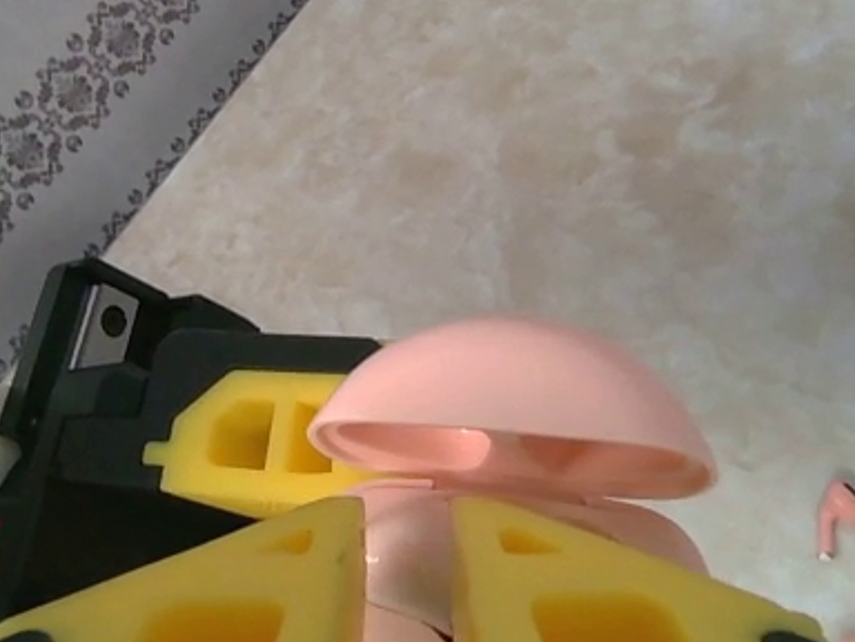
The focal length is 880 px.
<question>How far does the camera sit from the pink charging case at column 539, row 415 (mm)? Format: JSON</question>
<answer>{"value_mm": 95}</answer>
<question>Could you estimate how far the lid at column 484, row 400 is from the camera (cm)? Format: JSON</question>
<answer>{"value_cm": 9.7}</answer>
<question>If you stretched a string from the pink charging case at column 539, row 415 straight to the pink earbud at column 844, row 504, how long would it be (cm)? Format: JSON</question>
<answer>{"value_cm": 32.6}</answer>
